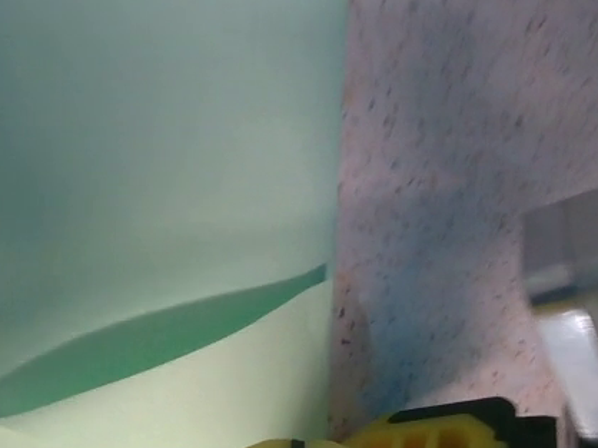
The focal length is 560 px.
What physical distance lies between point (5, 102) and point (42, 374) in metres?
0.053

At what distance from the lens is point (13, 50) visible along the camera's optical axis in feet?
0.313

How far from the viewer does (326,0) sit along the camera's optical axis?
137mm

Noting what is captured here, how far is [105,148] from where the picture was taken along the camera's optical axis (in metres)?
0.109

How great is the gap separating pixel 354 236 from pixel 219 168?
1.98 inches

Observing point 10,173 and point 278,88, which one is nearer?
point 10,173

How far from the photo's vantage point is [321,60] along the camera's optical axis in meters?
0.140

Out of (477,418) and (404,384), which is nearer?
(477,418)

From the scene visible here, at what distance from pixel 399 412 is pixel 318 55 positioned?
0.358 ft

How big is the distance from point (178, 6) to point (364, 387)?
0.409 ft

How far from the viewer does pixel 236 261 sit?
0.135 metres

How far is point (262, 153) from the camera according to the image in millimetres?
134

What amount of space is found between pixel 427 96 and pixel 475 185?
0.043m

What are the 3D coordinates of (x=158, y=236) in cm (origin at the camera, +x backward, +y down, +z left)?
(-12.0, 0.3, 3.0)

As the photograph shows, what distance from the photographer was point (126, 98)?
110 mm

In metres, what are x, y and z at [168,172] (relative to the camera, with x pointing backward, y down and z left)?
(-0.119, -0.011, 0.028)

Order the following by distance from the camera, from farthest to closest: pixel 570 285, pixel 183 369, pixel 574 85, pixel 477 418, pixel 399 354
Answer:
pixel 574 85
pixel 399 354
pixel 477 418
pixel 183 369
pixel 570 285

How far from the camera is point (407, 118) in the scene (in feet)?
0.541

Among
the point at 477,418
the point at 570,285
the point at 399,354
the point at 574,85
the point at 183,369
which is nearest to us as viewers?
the point at 570,285

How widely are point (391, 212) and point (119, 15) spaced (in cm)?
9.5

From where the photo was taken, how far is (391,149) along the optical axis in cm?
16.3

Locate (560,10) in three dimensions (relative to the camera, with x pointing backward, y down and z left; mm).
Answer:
(-208, -77, -95)
